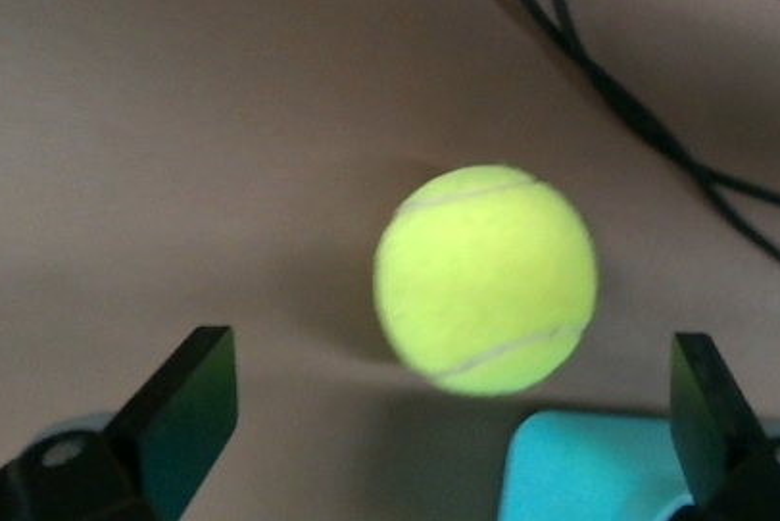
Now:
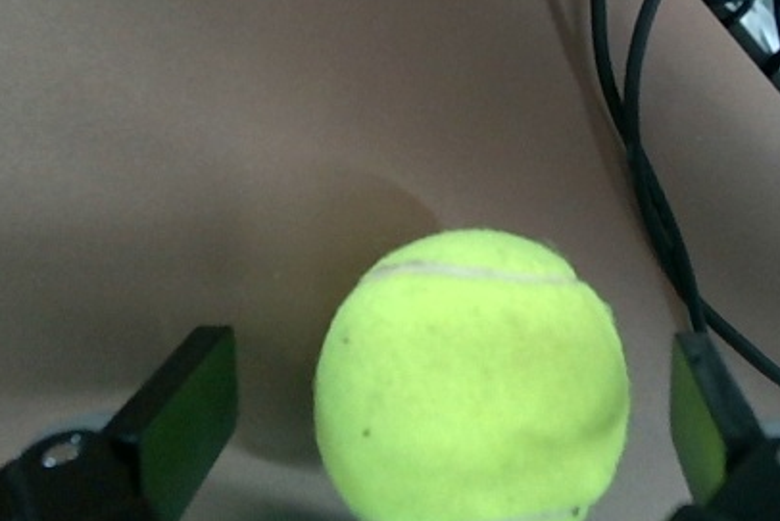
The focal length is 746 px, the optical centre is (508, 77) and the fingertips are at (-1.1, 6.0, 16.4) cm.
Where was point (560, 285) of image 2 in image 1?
[505, 189]
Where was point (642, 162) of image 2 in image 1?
[602, 77]
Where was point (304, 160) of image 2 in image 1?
[325, 159]
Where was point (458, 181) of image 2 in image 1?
[456, 140]
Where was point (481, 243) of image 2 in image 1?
[451, 177]
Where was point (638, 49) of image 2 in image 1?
out of view
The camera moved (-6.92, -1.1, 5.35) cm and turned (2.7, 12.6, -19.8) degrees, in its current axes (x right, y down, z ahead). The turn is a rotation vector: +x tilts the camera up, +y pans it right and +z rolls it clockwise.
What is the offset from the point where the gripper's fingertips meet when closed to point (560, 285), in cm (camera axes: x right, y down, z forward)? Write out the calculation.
Match in image 1: (505, 189)
Lens distortion: small
Corrected for the turn = (505, 189) rotated by (-2.7, -12.6, 19.8) degrees = (295, 192)
Shift in x = 295 - 560 = -265 px
Pixels from centre = 295 - 508 = -213 px
Depth = (focal length × move right - pixels from centre × move ahead) / shift = (746 × (-6.92) - (-213) × 5.35) / (-265) = (-5162.32 - (-1139.55)) / (-265) = -4022.77 / (-265) = 15.2 cm
Right of the camera = (x - centre x) × depth / focal length = (560 - 508) × 15.2 / 746 = 1.1 cm
Down from the camera = (y - centre y) × depth / focal length = (285 - 77) × 15.2 / 746 = 4.2 cm
From the fingertips = (right, down, depth) - fingertips = (1.1, 4.2, 15.2) - (-1.1, 6.0, 16.4) = (2.2, -1.8, -1.2) cm
Between the fingers? no
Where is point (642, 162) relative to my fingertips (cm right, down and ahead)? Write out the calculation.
Match in image 1: (602, 77)
Lens distortion: small
Corrected for the turn = (602, 77) rotated by (-2.7, -12.6, 19.8) degrees = (429, 115)
Shift in x = 429 - 642 = -213 px
Pixels from centre = 429 - 508 = -79 px
Depth = (focal length × move right - pixels from centre × move ahead) / shift = (746 × (-6.92) - (-79) × 5.35) / (-213) = (-5162.32 - (-422.65)) / (-213) = -4739.67 / (-213) = 22.3 cm
Right of the camera = (x - centre x) × depth / focal length = (642 - 508) × 22.3 / 746 = 4.0 cm
Down from the camera = (y - centre y) × depth / focal length = (162 - 77) × 22.3 / 746 = 2.5 cm
From the fingertips = (right, down, depth) - fingertips = (4.0, 2.5, 22.3) - (-1.1, 6.0, 16.4) = (5.1, -3.5, 5.9) cm
Between the fingers? no
